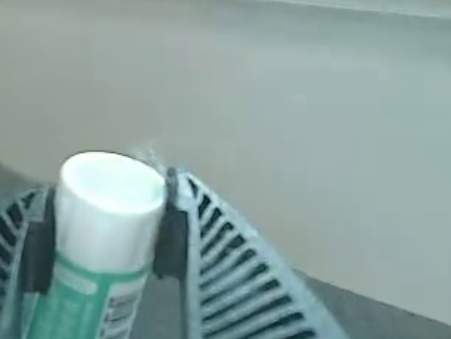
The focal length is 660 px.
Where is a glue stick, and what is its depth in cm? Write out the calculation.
Position in the image: (81, 308)
Edges: (50, 285), (138, 303)
Apparent size = √((138 - 50)² + (303 - 285)²) = 90 px
True size ≈ 1.8 cm
Depth = focal length · true size / apparent size = 660 · 1.8 / 90 = 13.2 cm
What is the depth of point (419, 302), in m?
0.498
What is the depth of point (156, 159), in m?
0.614
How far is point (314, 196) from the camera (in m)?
0.526
